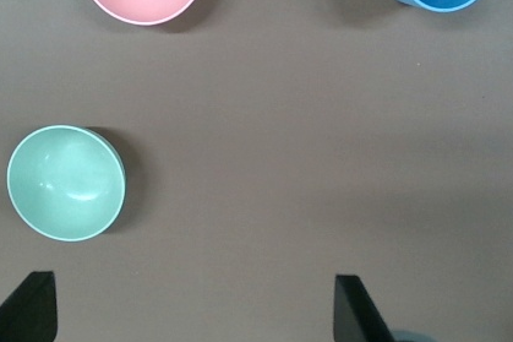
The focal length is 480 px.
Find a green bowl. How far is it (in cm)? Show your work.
Pixel: (65, 172)
Edges: (7, 183), (124, 183)
Apparent size = 124 - 7 = 117 px
Real size: about 13.0 cm
Depth = focal length * real size / apparent size = 480 * 13.0 / 117 = 53.3 cm
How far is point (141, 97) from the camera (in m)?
0.56
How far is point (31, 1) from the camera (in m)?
0.55
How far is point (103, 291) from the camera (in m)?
0.61
